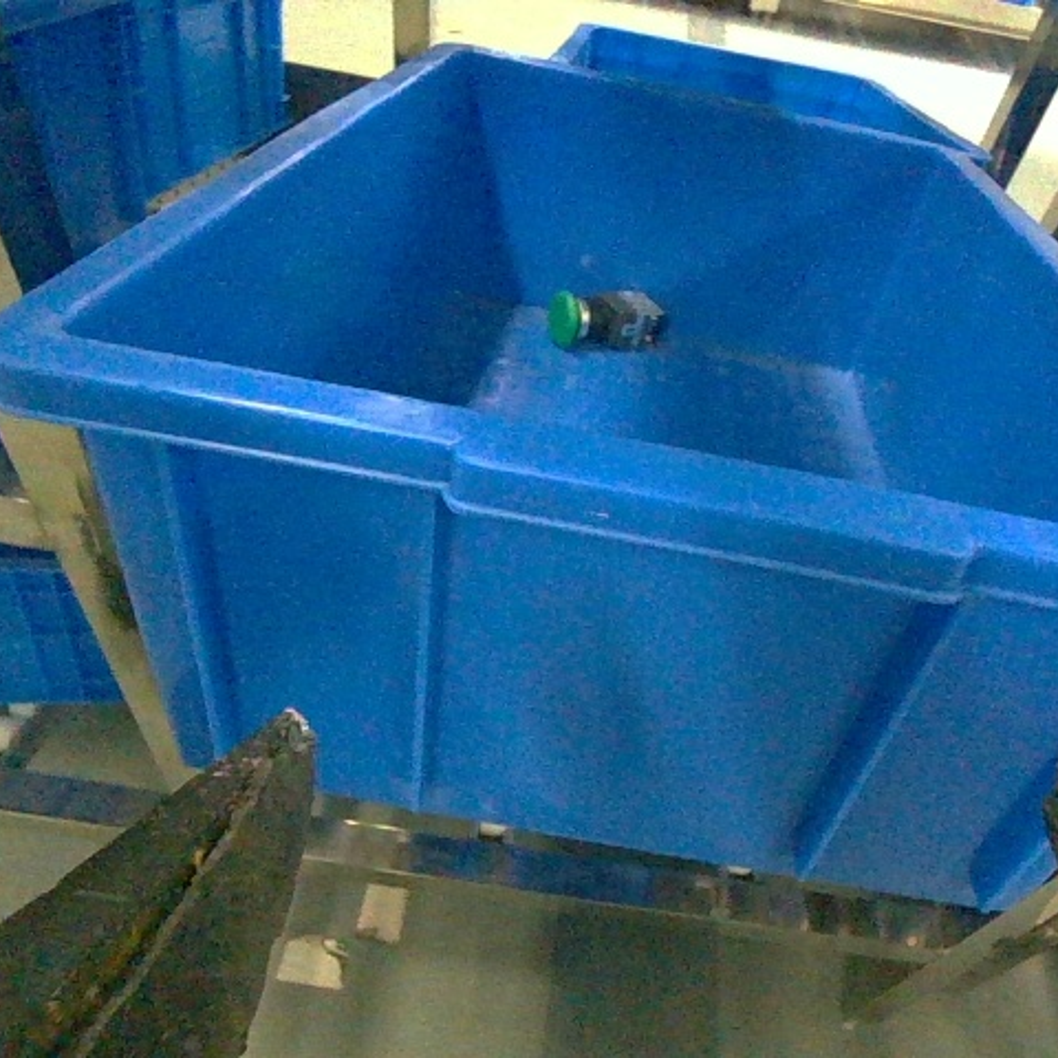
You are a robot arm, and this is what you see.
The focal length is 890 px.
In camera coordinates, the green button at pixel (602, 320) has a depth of 62 centimetres.
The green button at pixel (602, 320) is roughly 4 centimetres across.
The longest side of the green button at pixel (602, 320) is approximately 8 centimetres.
